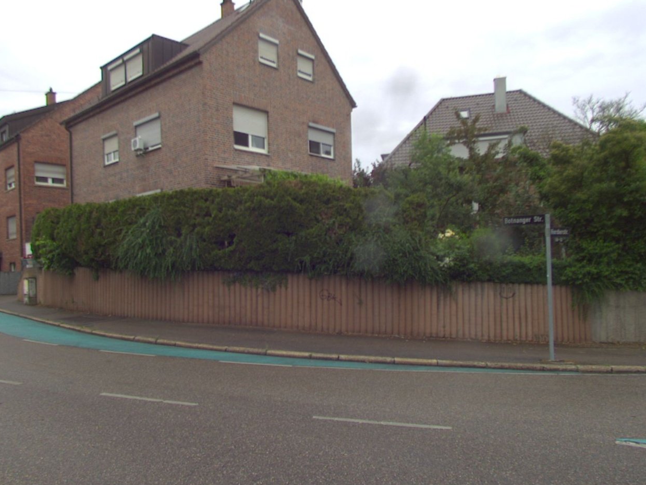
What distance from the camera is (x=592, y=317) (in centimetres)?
1509

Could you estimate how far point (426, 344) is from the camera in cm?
1311

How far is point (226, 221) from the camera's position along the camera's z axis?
14.8 m

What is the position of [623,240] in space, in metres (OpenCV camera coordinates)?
(8.13, -0.04, 15.01)

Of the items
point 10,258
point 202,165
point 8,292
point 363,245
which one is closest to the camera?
point 363,245

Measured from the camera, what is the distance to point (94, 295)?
1780cm

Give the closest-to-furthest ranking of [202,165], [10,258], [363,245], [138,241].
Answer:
[363,245] < [138,241] < [202,165] < [10,258]

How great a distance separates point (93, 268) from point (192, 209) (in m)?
4.87

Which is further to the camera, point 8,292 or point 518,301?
point 8,292

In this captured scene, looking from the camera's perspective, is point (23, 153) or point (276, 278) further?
point (23, 153)

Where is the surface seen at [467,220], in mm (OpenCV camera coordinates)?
(6295, -915, 23572)

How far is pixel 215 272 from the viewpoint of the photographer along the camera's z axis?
15.3 meters

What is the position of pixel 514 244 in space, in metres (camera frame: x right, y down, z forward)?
(8.42, 0.10, 23.98)

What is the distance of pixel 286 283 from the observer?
14816mm

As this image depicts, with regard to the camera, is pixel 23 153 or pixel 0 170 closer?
pixel 23 153

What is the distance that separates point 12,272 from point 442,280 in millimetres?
26917

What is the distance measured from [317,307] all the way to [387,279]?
6.85 feet

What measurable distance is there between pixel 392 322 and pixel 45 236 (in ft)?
43.7

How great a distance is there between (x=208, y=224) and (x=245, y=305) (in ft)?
8.42

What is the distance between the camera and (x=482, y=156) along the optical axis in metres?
28.9

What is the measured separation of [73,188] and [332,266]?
1620cm

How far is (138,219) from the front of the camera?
51.3ft

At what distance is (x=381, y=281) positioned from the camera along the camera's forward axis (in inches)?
566
